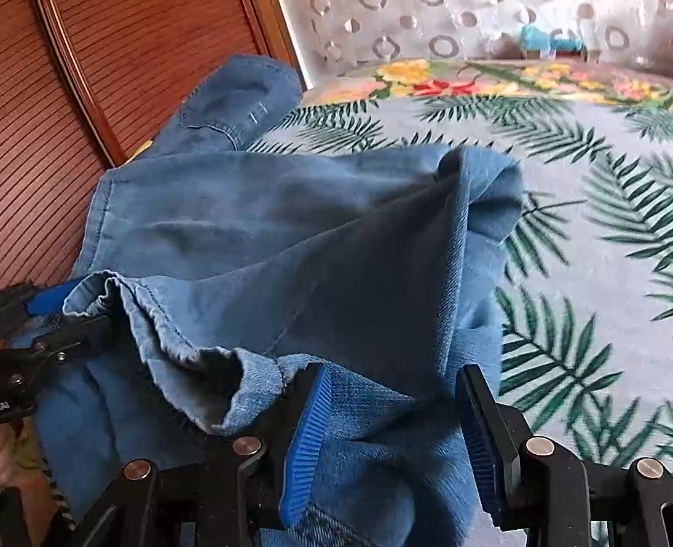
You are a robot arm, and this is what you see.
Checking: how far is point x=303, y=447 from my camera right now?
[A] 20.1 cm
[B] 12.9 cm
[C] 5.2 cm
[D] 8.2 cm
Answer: D
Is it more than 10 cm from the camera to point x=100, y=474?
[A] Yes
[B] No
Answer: A
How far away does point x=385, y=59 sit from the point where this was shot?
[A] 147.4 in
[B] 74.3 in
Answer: B
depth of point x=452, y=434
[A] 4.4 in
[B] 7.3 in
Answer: A
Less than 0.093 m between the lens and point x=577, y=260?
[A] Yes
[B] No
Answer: B
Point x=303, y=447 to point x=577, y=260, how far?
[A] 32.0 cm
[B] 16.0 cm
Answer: B
